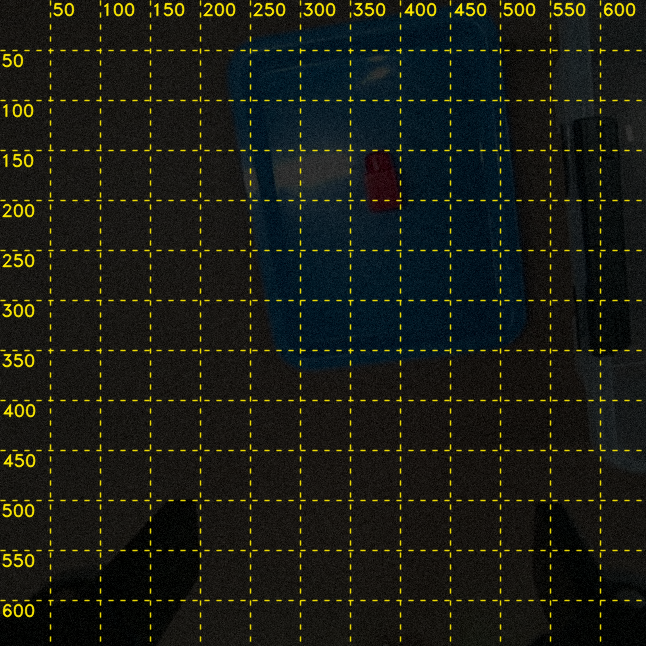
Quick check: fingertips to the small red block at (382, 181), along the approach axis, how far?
414 millimetres.
